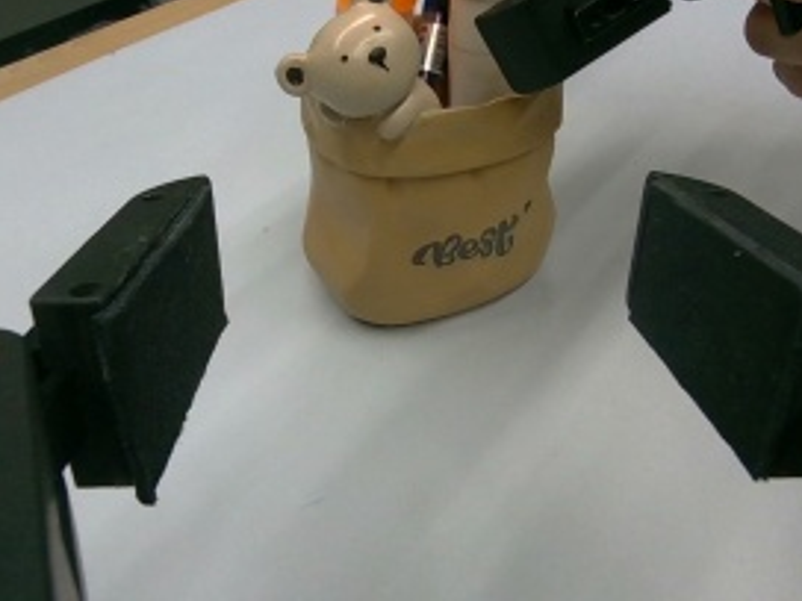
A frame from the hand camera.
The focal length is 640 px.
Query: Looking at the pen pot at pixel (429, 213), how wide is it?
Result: 7.9 cm.
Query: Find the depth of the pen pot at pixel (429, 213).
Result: 18.1 cm.
